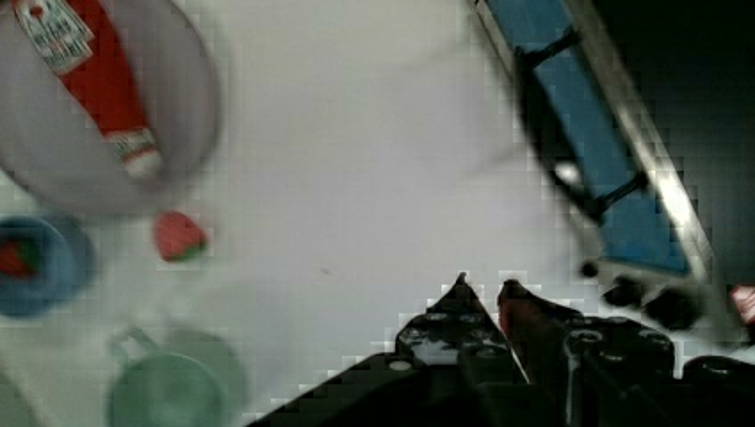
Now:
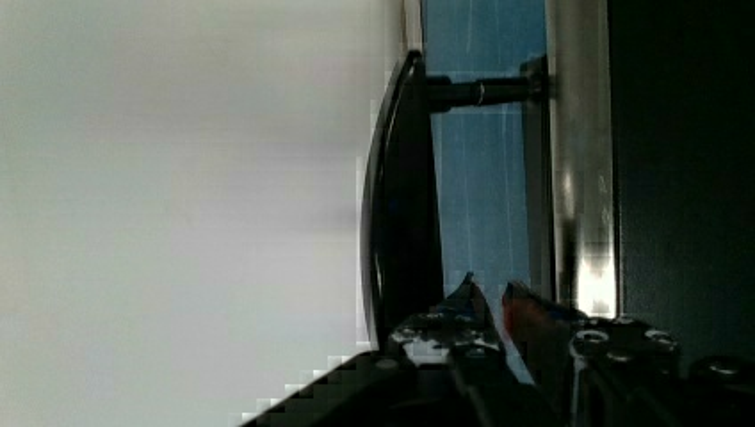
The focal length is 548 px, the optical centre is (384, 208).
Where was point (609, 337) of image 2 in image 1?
on the gripper
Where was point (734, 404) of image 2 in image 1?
on the gripper
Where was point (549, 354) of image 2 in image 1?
on the gripper
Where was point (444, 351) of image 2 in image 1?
on the gripper
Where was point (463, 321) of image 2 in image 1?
on the gripper
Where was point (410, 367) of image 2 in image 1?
on the gripper
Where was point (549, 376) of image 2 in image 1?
on the gripper
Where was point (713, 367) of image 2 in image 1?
on the gripper
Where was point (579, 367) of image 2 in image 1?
on the gripper
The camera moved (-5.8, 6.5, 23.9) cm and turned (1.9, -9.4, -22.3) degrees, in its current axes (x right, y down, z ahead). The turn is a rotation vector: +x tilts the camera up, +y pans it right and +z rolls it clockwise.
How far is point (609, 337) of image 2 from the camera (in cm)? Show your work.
Same point in image 1: it moves with the camera, so can't triangulate
Depth by eye ≈ 12.9 cm
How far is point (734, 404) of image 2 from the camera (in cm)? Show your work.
Same point in image 1: it moves with the camera, so can't triangulate
Depth by eye ≈ 8.6 cm
